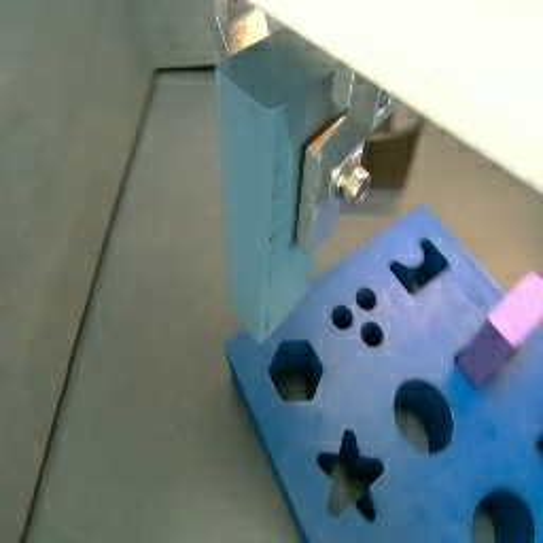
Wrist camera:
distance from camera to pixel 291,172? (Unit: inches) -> 4.6 in
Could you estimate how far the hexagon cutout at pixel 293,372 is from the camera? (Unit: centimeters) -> 30.7 cm
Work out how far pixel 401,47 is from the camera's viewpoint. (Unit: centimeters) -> 6.2 cm
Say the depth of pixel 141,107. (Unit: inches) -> 20.0 in
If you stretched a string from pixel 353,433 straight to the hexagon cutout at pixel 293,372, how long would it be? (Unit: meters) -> 0.078 m
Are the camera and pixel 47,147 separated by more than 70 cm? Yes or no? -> no
